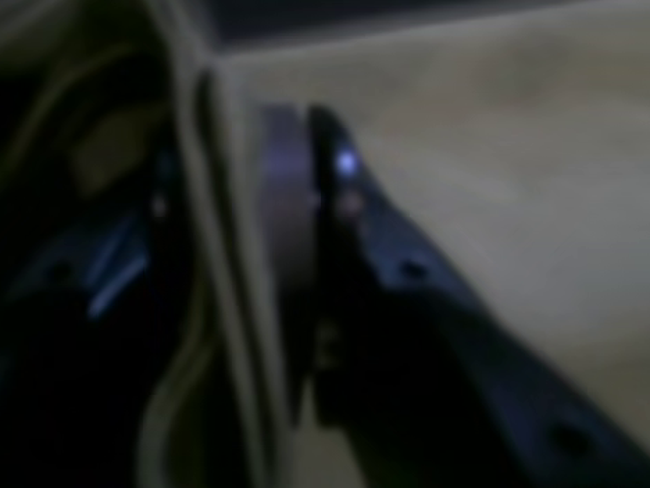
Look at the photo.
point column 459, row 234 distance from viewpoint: 0.182 m
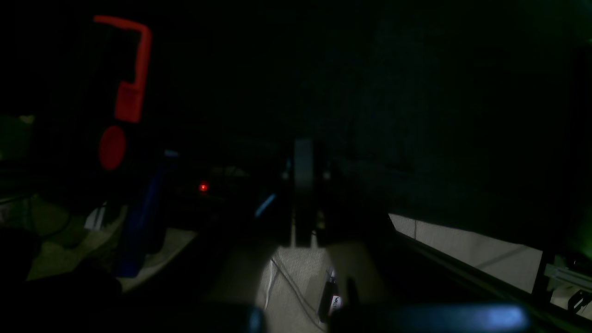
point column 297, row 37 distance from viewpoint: 0.162 m
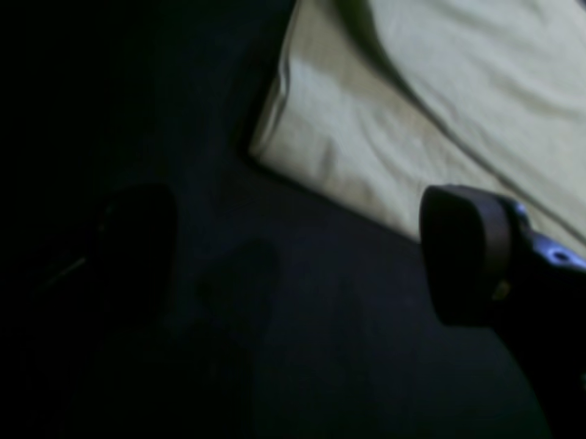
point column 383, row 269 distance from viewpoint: 0.189 m
